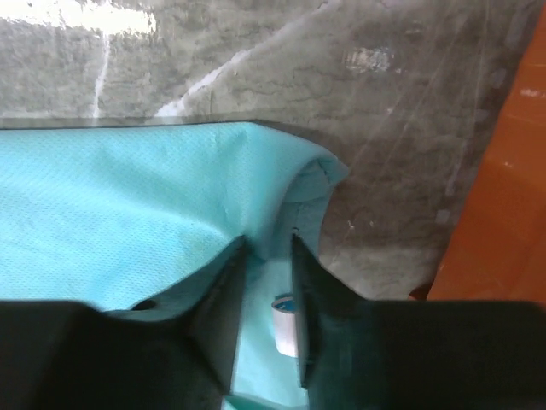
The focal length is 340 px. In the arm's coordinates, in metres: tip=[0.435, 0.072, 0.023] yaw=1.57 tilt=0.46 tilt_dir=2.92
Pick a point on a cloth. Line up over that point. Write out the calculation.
Cloth: pixel (113, 213)
Where the gripper would land: (267, 244)
Gap right in the picture: about -0.064 m
Gap up in the picture: about 0.018 m
Picture right, in the arm's axes = (cos(yaw), sin(yaw)) = (cos(1.57), sin(1.57)) = (0.001, 1.000)
Picture up, in the arm's axes = (-sin(yaw), cos(yaw)) = (-1.000, 0.001)
Move = gap right * picture right + gap up * picture up = -0.064 * (0.001, 1.000) + 0.018 * (-1.000, 0.001) = (-0.018, -0.064) m
Target = tip + move = (0.435, 0.072) + (-0.018, -0.064) = (0.417, 0.008) m
Length of the move = sqrt((-0.018)^2 + (-0.064)^2) = 0.066 m
Lined up to begin with (within 0.02 m)? 0.066 >= 0.02, so no
